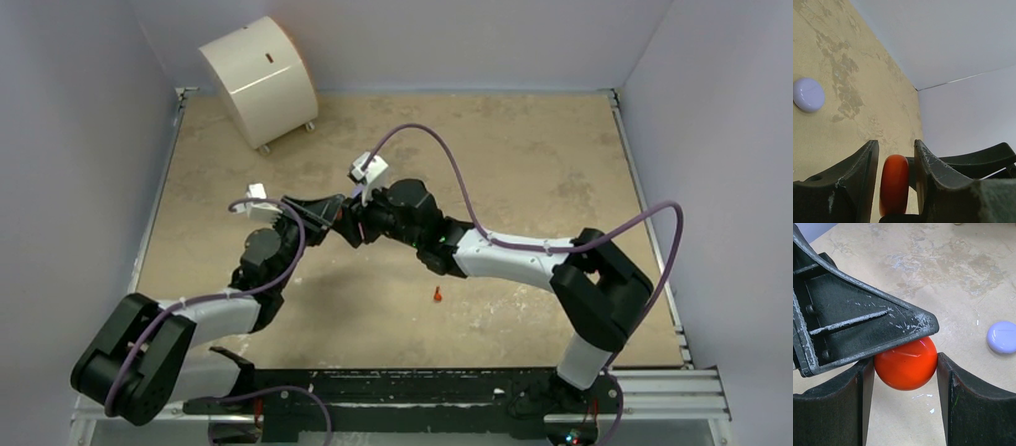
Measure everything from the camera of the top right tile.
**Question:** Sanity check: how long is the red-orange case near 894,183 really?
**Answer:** 4.1 cm

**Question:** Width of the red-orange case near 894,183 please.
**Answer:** 2.0 cm

